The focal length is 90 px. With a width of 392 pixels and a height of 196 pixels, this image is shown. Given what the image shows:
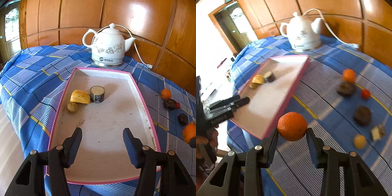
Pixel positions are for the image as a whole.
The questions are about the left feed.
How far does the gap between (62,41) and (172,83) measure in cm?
84.1

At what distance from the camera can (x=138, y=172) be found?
11.1 centimetres

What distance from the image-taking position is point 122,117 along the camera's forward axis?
19.6cm

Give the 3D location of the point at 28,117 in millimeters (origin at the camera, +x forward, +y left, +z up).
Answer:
(172, 165, -42)

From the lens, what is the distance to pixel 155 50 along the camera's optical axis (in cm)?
38.9

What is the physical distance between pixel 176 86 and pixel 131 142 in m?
0.505

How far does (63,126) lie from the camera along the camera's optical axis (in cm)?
16.7

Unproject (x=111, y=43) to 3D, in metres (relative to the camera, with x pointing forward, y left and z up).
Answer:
(0.313, -0.051, 0.215)

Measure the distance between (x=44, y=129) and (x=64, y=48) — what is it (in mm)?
626

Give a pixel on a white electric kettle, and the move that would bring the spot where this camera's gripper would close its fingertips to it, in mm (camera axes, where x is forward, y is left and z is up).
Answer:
[108,47], offset (194, -32, 245)

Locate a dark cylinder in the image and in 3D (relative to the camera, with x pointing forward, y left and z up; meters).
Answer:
(97, 94), at (0.206, 0.001, 0.009)

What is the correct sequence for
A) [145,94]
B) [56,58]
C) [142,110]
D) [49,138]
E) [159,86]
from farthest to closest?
[56,58] → [159,86] → [145,94] → [142,110] → [49,138]

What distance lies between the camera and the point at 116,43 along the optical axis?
1.028ft

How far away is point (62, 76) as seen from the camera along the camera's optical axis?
0.950 feet

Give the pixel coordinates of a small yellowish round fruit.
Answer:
(72, 107)

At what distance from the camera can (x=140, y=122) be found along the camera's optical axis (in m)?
0.192

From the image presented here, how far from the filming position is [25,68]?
36.0 centimetres

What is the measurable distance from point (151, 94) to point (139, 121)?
0.138m

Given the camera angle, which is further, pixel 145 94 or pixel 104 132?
pixel 145 94

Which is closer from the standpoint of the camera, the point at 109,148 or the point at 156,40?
the point at 109,148

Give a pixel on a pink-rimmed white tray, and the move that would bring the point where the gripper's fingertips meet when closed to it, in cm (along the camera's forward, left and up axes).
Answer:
[139, 96], offset (9.4, -10.0, 5.0)
